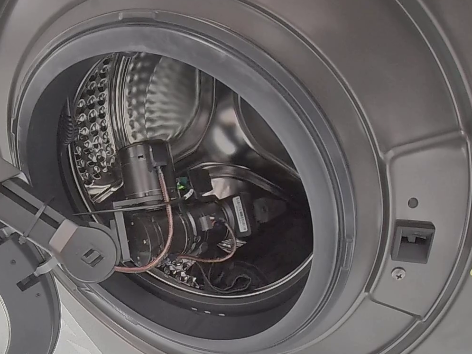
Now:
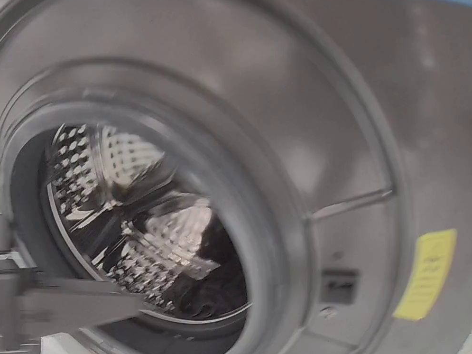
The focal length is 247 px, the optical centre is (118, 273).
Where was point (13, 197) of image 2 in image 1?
[31, 158]
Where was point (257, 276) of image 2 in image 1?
[321, 229]
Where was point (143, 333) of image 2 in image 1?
[169, 309]
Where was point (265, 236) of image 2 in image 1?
[334, 177]
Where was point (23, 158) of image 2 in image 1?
[43, 110]
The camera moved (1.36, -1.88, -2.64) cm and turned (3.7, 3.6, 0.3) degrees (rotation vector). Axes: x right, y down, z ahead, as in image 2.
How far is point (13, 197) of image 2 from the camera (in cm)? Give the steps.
In image 1: (31, 158)
Lens distortion: too large to triangulate
Estimated depth ≈ 26.3 cm
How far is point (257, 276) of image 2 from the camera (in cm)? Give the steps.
In image 1: (321, 229)
Lens distortion: too large to triangulate
Estimated depth ≈ 14.1 cm
